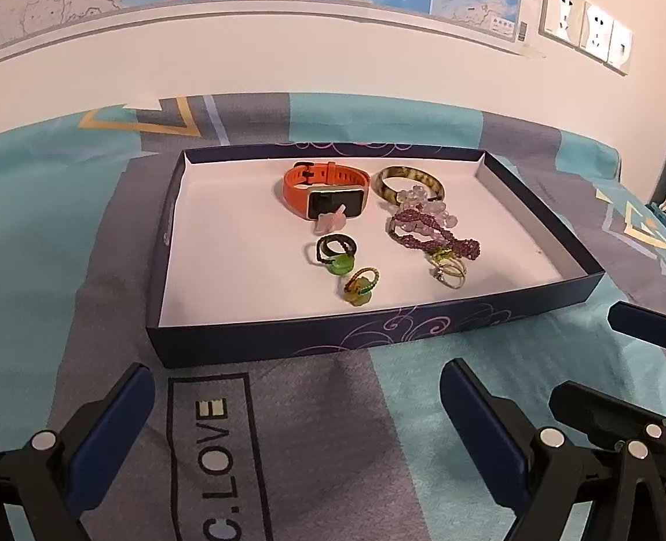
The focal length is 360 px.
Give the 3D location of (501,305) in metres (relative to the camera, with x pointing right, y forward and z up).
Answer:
(0.097, 0.188, -0.020)

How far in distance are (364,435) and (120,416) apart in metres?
0.107

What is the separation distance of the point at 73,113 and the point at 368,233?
1.158 feet

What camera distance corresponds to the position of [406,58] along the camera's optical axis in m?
0.359

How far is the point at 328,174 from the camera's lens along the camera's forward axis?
28.9 centimetres

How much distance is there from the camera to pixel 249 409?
150 mm

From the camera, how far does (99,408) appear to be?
72mm

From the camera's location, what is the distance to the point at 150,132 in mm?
332

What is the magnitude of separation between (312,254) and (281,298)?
0.043 metres

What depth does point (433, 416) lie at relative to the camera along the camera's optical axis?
0.520 ft

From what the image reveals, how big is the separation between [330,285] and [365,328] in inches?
2.02

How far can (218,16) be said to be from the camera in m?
0.285

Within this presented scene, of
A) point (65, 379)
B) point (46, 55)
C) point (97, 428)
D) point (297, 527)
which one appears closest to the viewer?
point (97, 428)

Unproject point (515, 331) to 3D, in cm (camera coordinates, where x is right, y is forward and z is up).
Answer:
(11.7, 20.3, -3.8)

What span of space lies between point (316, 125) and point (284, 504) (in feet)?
1.177

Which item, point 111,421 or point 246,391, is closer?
point 111,421

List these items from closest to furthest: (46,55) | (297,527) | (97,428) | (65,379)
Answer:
(97,428) < (297,527) < (65,379) < (46,55)

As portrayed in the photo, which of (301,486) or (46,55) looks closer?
(301,486)

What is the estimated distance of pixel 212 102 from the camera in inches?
13.10

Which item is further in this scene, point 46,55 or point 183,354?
point 46,55

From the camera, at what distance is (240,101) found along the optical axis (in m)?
0.342

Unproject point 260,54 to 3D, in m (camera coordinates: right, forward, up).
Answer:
(-0.072, 0.325, 0.231)

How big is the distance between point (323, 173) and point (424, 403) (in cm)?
20.0
